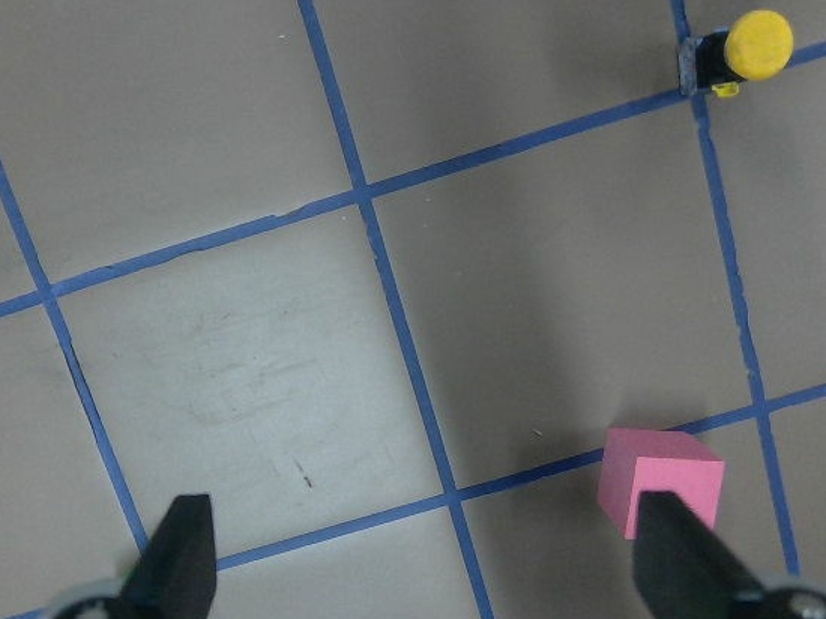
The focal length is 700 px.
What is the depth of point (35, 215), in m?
0.492
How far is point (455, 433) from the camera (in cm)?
52.5
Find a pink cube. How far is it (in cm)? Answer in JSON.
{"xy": [643, 458], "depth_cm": 46.4}
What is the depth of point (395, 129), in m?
0.483
